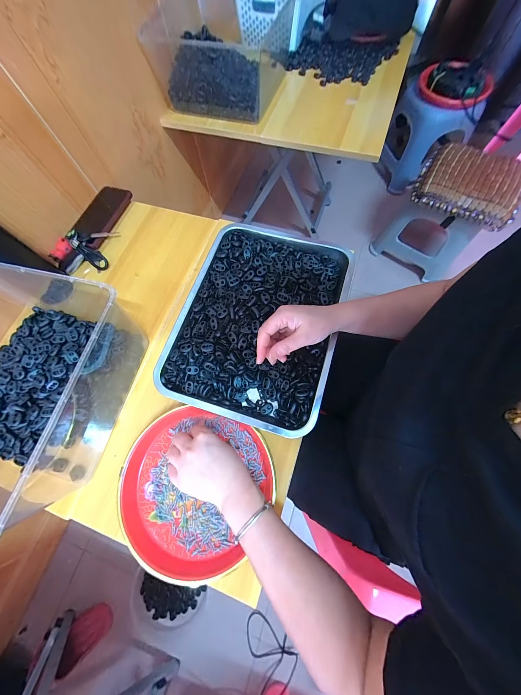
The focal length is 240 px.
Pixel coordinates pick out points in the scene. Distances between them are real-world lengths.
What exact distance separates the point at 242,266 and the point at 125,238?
32.3cm

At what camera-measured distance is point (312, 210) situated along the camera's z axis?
138.8 centimetres

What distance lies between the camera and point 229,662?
68.3 centimetres

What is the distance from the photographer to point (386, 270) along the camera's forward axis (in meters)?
1.255

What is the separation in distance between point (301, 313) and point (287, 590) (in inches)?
12.06

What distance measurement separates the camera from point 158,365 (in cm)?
39.2

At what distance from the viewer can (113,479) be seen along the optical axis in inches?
15.07

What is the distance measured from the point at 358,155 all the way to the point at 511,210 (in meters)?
0.773

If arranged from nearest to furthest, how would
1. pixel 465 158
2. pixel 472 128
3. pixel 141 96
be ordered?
pixel 141 96 < pixel 465 158 < pixel 472 128

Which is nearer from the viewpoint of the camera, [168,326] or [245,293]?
[245,293]

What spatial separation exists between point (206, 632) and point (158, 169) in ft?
4.844

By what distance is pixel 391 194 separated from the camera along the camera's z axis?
174.4cm

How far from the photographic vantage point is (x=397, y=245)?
3.926 feet

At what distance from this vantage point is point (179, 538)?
339mm

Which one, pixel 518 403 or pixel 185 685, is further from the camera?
pixel 185 685

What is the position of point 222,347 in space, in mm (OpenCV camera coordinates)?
(-61, 0, 380)

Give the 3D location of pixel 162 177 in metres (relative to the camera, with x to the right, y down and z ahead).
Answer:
(-0.340, -0.590, 0.824)

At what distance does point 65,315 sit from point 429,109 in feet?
8.441

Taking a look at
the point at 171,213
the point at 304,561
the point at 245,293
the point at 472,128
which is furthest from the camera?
the point at 472,128

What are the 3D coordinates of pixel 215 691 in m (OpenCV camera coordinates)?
(-0.127, 0.969, 0.668)

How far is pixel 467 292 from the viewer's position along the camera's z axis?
0.249 m

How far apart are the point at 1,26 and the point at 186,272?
488 mm

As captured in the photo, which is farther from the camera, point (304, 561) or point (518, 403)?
point (304, 561)
